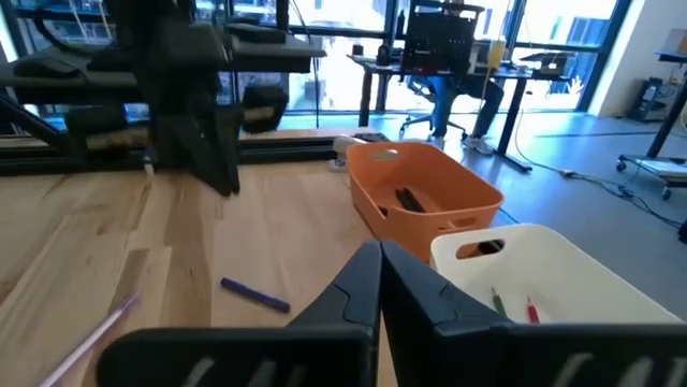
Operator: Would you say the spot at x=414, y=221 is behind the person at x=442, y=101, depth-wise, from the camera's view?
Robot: no
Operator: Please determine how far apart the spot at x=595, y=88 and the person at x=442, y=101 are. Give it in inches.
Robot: 124.1
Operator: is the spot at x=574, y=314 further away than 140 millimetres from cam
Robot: yes
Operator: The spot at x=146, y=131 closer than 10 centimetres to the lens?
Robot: no
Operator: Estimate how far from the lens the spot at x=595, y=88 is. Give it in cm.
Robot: 457.8
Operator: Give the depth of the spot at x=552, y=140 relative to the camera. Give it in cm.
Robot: 365.1
